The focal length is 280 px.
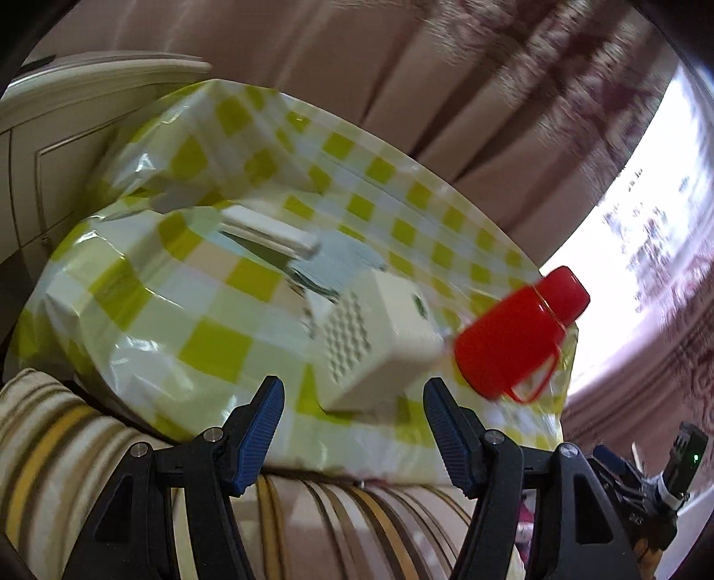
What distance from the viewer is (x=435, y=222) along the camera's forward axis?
636 millimetres

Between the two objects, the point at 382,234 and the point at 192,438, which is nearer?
the point at 192,438

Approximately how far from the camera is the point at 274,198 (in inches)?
17.63

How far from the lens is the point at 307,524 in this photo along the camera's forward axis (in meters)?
0.137

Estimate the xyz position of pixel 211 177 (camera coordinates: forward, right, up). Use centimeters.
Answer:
(32.6, -20.2, 18.5)

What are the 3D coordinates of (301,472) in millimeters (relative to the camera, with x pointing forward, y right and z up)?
(202, -43, -140)

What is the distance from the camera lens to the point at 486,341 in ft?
1.221

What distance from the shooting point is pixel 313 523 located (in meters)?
0.140

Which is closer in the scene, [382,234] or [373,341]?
[373,341]

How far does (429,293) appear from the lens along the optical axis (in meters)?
0.518

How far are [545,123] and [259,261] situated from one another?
69.7 centimetres

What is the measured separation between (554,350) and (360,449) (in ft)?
0.980

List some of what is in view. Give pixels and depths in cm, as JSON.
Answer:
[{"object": "pale blue folded cloth", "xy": [339, 268], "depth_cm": 32.4}, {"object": "white box", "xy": [379, 339], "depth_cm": 18.7}]

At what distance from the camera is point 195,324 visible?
0.227 metres

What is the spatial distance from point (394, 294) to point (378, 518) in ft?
0.575

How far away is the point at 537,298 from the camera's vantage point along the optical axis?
0.326 metres

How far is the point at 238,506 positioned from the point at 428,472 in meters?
0.200

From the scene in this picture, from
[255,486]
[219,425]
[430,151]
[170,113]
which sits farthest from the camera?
[430,151]
